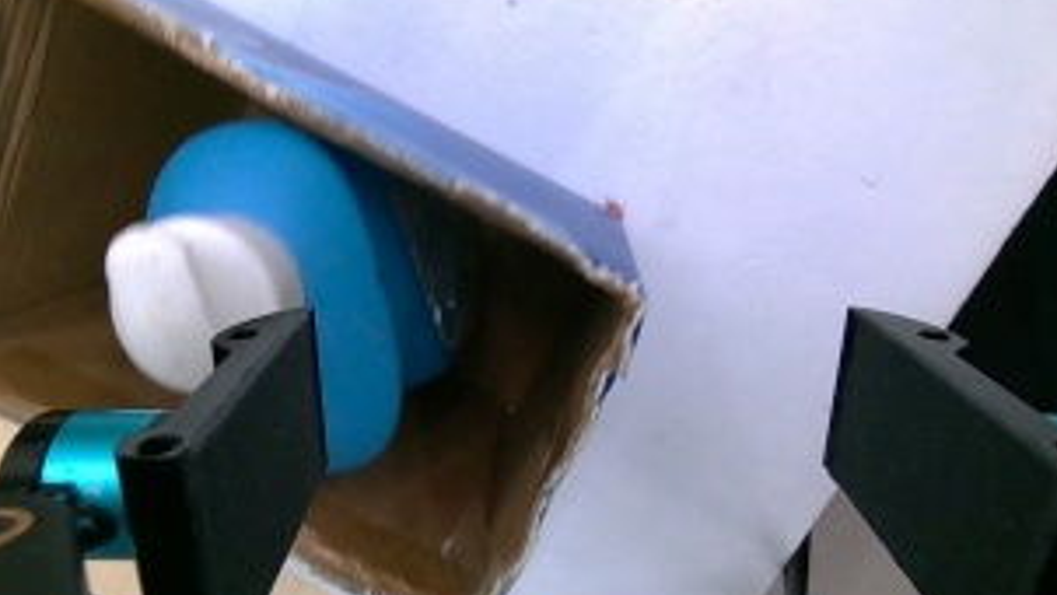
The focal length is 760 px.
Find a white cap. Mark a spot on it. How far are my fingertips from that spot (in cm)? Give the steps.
Where the fingertips would meet: at (576, 390), depth ≈ 11.4 cm
White cap: at (197, 271), depth ≈ 14.3 cm
Ahead = object depth − fingertip depth = 14.3 − 11.4 = 2.9 cm
Right of the fingertips ≈ -6.9 cm
Down from the fingertips ≈ -2.0 cm
Total distance = √(ahead² + right² + down²) = √(2.9² + (-6.9)² + (-2.0)²) = 7.7 cm
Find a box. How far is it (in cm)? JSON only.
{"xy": [33, 68], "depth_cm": 17.8}
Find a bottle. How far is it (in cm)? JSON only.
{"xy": [267, 236], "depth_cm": 15.3}
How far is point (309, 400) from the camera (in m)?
0.104
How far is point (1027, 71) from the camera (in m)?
0.292
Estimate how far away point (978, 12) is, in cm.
28.9
